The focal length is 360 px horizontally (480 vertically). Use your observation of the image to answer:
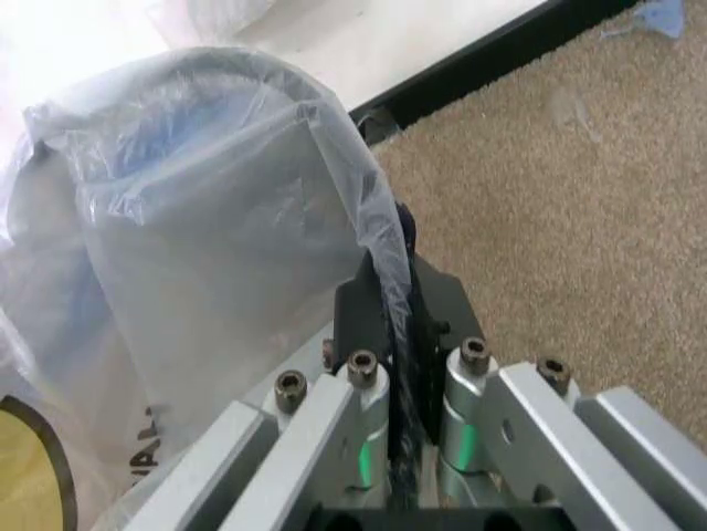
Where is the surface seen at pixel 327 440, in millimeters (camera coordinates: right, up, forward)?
(-4, -23, 65)

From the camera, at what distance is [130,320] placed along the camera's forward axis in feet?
0.547

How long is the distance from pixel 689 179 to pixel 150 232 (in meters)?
0.433

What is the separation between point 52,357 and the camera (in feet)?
0.539

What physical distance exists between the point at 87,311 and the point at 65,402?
0.108 feet

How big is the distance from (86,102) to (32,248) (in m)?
0.056

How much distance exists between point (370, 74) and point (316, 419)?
0.430 m

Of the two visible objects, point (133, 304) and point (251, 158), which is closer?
point (251, 158)

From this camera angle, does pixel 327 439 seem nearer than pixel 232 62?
Yes

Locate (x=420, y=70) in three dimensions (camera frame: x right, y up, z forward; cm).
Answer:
(9.0, 18.9, 44.9)

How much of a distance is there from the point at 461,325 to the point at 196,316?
4.85 inches

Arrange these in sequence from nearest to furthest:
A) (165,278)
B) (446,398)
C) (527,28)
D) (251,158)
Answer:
(446,398), (251,158), (165,278), (527,28)

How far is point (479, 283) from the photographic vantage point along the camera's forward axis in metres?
0.375

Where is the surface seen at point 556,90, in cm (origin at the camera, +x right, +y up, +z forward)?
(24.5, 15.9, 41.8)

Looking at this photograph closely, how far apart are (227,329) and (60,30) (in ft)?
1.269

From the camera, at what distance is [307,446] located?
6.4 centimetres

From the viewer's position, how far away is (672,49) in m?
0.376

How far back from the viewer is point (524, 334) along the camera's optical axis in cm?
33.9

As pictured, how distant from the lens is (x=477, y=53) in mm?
439

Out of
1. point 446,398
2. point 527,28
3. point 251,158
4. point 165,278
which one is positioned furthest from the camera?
point 527,28

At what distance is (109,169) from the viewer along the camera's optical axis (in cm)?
15.3

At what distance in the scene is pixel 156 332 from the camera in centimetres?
16.9
